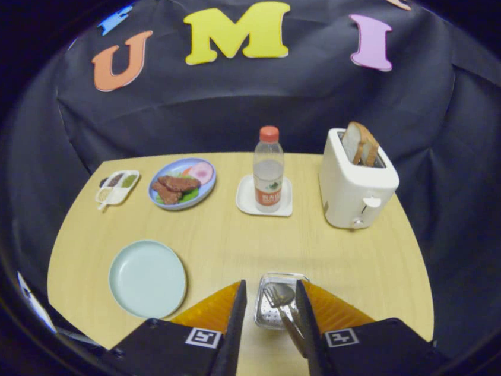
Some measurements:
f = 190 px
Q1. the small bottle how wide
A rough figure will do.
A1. About 55 mm across.

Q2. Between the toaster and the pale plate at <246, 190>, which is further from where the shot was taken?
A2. The pale plate is the farther one.

